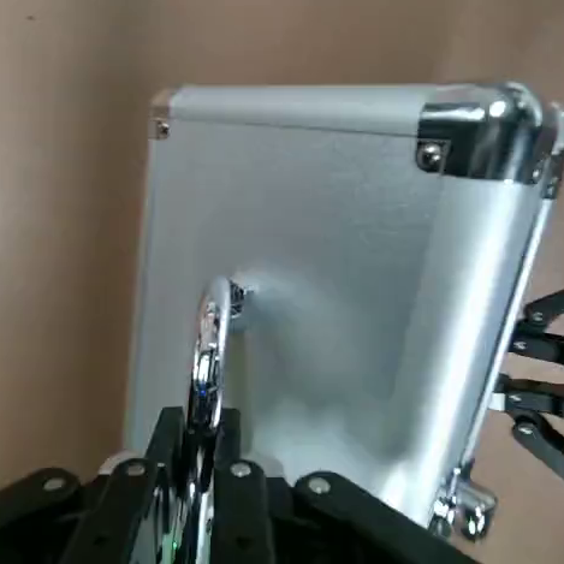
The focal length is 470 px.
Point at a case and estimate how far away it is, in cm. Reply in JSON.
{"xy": [378, 214], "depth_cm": 14.2}
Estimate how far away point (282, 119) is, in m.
0.168
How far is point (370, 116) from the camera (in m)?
0.143
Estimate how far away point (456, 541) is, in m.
0.474
